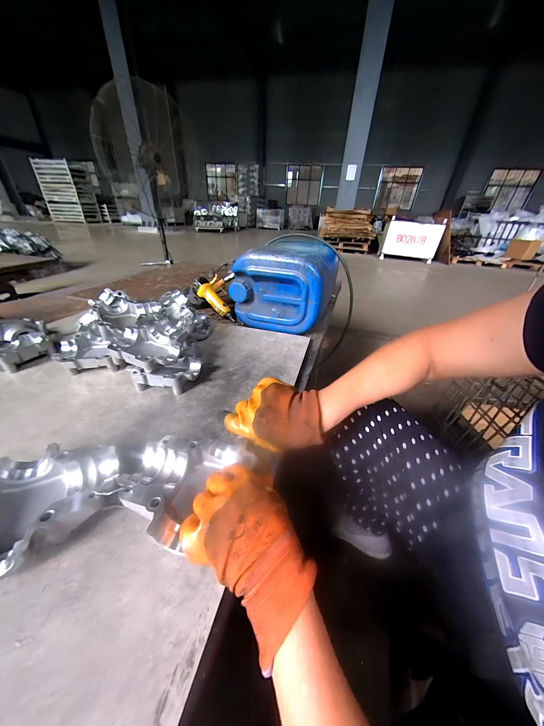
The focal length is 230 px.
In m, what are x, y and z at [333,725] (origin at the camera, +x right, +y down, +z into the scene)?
(0.039, 0.231, 0.150)

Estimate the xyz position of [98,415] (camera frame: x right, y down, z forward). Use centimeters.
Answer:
(-31.0, 9.4, 41.9)

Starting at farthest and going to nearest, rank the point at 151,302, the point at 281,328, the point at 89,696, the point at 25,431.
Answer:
the point at 281,328 → the point at 151,302 → the point at 25,431 → the point at 89,696

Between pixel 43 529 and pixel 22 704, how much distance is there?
0.382 ft

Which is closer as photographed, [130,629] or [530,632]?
[530,632]

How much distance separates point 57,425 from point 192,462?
27.1 cm

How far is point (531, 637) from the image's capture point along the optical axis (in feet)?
0.465

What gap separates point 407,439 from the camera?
1.350 feet

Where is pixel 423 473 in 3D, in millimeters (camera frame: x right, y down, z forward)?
(253, 184, 391)

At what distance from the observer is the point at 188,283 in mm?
1200

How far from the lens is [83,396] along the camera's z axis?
46.4cm

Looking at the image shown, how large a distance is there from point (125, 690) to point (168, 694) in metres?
0.034

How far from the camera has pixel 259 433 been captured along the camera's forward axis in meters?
0.305

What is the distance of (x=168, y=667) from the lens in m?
0.192

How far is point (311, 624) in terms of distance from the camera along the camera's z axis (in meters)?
0.185

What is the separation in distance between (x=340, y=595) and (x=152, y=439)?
58.6cm

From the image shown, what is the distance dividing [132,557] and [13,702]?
99 millimetres

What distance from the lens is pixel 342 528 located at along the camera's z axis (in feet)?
2.033

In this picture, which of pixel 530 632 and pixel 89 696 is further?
pixel 89 696

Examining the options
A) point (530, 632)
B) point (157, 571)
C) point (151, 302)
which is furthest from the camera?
point (151, 302)

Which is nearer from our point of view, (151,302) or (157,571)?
(157,571)

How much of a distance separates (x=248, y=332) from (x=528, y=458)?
641 mm

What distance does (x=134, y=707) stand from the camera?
176 millimetres
